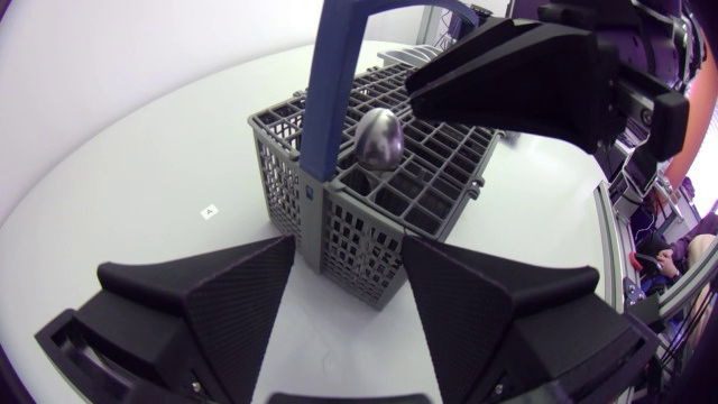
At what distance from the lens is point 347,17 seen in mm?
74

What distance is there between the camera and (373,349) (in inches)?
6.72

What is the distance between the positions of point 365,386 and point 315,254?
11.3 cm

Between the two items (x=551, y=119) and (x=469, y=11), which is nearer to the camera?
(x=551, y=119)

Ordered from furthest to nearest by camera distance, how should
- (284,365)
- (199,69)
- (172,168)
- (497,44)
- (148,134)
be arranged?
1. (199,69)
2. (148,134)
3. (172,168)
4. (284,365)
5. (497,44)

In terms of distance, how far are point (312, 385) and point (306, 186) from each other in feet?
0.490

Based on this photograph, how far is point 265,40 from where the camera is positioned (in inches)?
23.16

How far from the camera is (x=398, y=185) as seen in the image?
0.138 meters

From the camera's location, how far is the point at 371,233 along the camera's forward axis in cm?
12.7

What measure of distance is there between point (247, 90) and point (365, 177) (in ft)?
1.343

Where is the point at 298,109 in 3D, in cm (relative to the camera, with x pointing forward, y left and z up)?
(17.7, 3.6, 5.4)

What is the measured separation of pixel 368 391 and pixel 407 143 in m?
0.187

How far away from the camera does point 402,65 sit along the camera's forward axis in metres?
0.279

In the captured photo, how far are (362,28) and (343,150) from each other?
7.5 cm

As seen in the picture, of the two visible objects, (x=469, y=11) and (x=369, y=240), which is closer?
(x=369, y=240)

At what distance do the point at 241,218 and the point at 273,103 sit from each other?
24.4 cm

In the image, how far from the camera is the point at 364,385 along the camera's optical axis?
0.487 feet

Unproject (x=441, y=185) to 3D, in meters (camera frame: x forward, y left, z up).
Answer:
(0.137, -0.052, -0.001)

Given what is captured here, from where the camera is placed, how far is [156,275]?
0.044m

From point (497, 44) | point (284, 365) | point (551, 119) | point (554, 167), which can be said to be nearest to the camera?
point (551, 119)

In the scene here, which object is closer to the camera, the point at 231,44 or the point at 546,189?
the point at 546,189

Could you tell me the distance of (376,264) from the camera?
0.465ft

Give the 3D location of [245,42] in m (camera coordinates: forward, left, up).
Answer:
(0.542, 0.265, 0.361)
